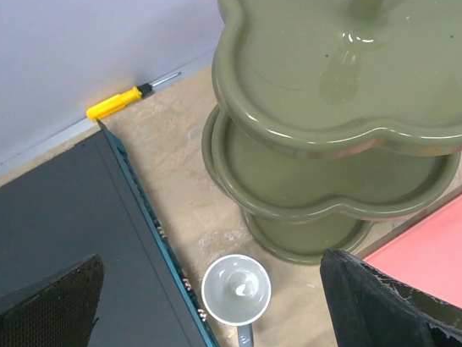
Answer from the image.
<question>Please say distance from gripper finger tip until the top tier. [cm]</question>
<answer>14.8 cm.</answer>
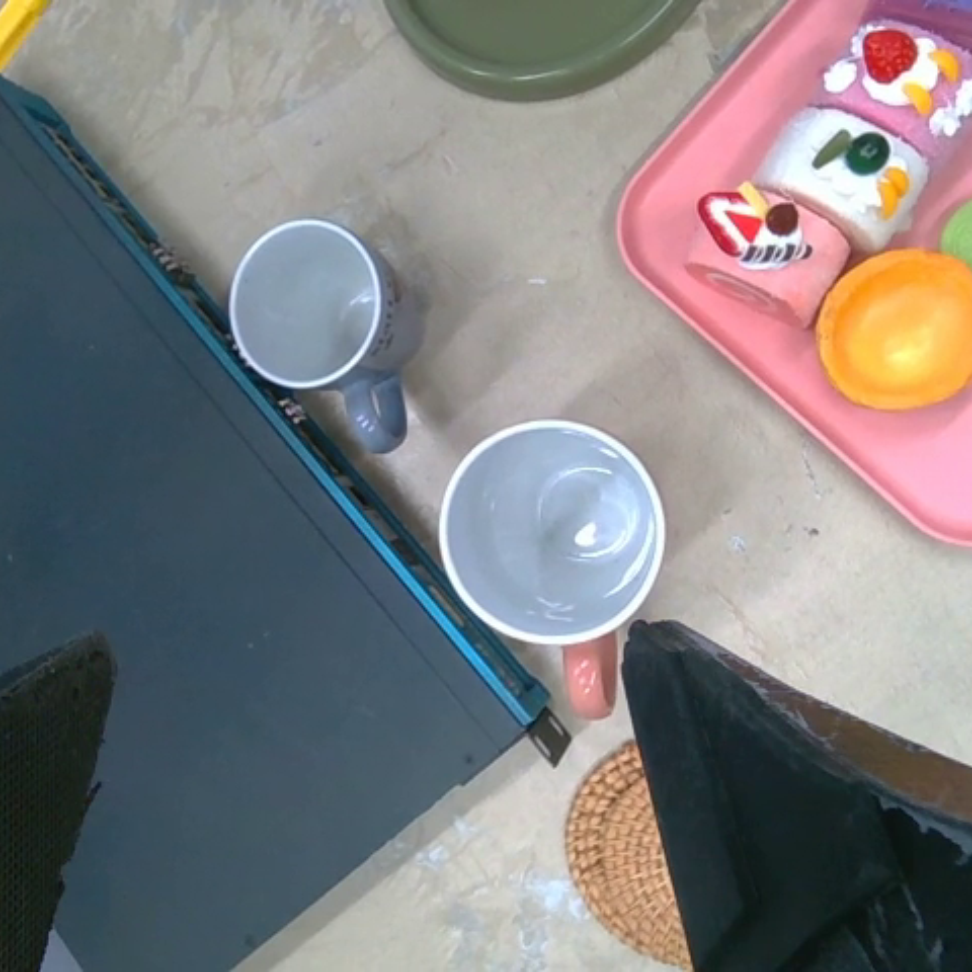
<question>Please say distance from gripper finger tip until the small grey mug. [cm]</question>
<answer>23.8 cm.</answer>
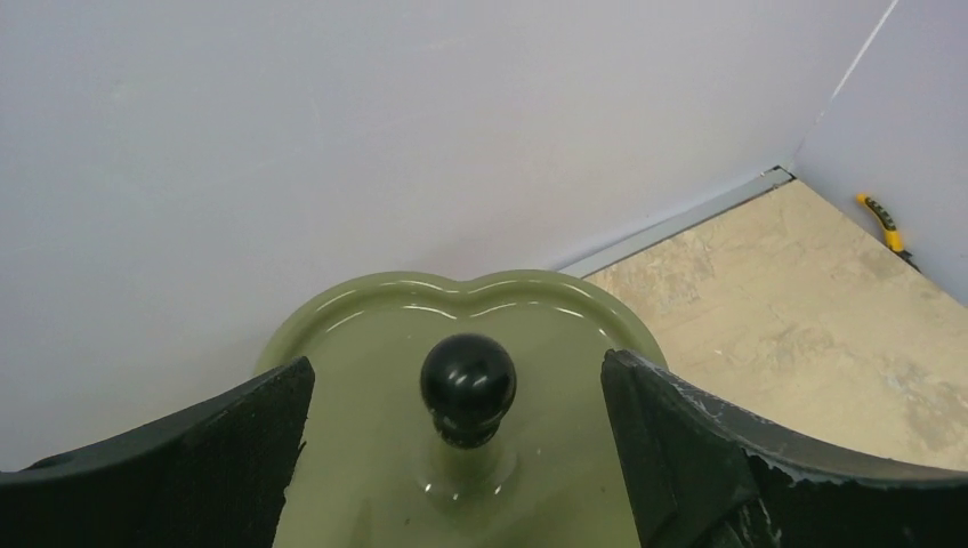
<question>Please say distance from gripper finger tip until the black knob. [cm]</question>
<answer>0.8 cm.</answer>
